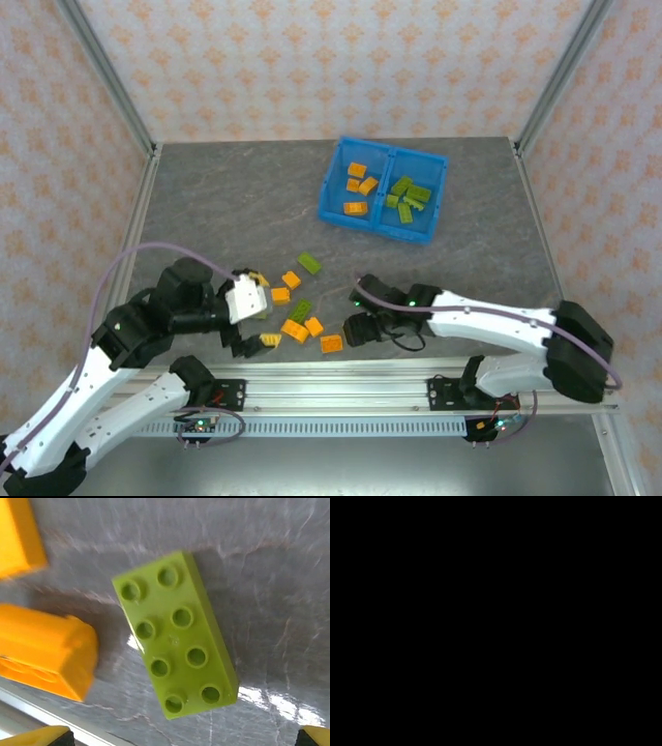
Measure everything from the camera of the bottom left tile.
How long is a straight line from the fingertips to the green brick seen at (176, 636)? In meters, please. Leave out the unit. 0.041
